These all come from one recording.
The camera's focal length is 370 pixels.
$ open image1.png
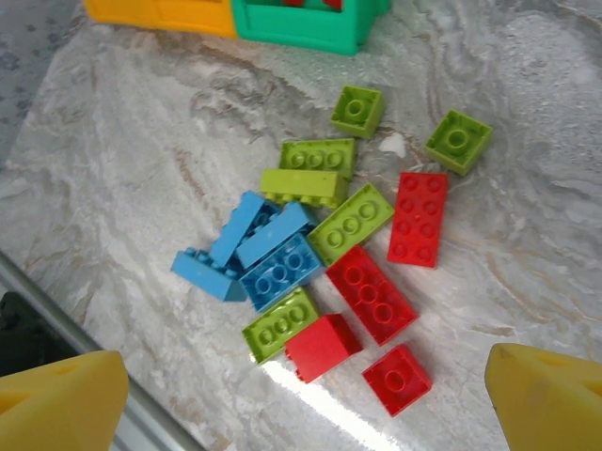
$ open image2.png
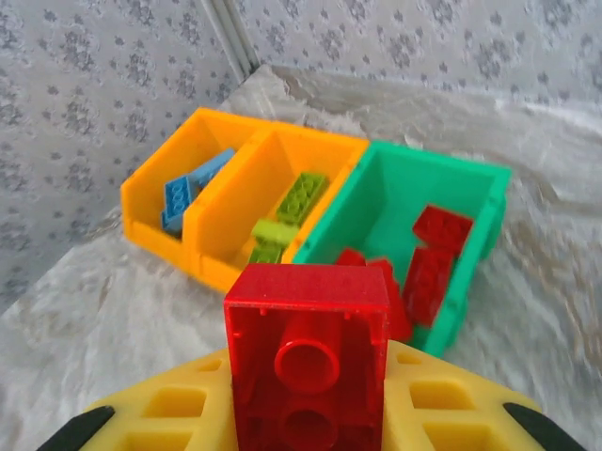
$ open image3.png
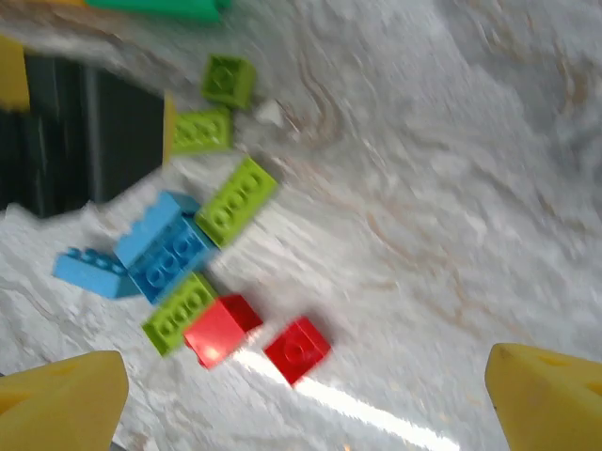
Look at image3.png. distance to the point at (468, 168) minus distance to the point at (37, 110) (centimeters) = 10
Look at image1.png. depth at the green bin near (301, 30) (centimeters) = 30
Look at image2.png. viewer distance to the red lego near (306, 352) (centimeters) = 8
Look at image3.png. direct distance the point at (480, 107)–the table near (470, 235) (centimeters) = 8
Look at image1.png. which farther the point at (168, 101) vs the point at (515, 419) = point at (168, 101)
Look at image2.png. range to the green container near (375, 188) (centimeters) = 35
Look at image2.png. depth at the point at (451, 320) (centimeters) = 23
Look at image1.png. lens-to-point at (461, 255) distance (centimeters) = 25
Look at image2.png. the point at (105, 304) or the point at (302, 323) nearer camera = point at (302, 323)
